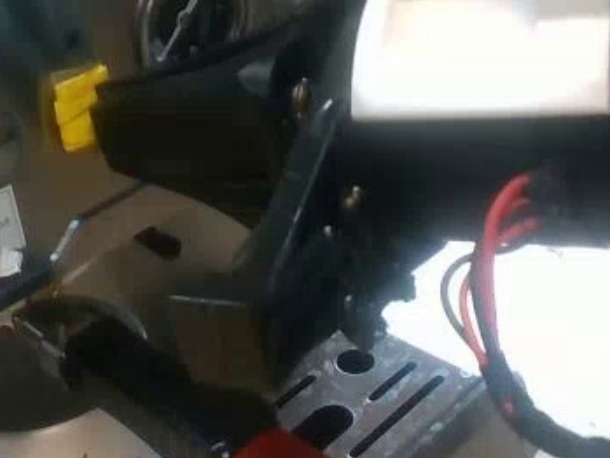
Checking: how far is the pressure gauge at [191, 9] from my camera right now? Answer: Looks like 11.9 inches.
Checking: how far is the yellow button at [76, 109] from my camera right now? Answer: Looks like 10.9 inches.
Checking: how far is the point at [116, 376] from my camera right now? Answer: Looks like 11.9 inches.
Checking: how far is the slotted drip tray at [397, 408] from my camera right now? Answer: Looks like 19.1 inches.
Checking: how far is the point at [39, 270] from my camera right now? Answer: Looks like 11.4 inches.
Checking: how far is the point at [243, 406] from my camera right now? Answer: Looks like 11.3 inches.
